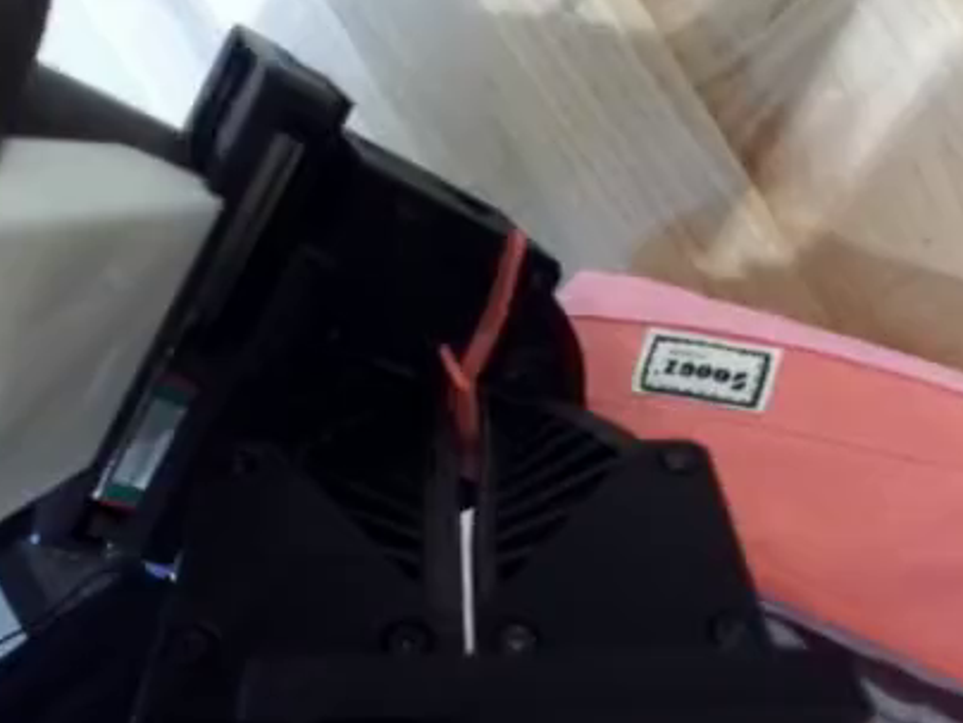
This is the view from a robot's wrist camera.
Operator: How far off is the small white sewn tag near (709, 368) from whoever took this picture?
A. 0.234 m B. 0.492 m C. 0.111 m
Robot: A.
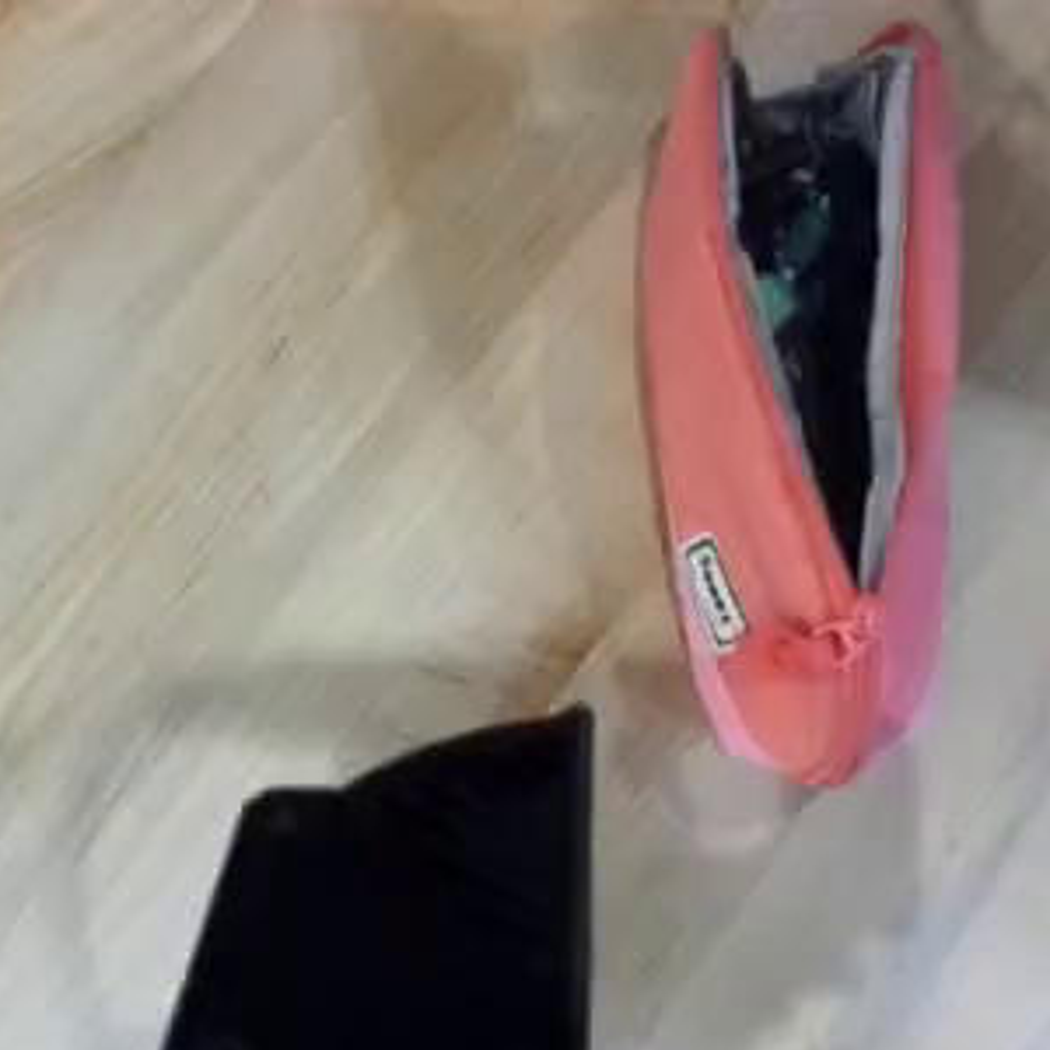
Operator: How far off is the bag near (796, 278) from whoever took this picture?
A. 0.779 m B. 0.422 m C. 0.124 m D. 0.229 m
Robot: B.
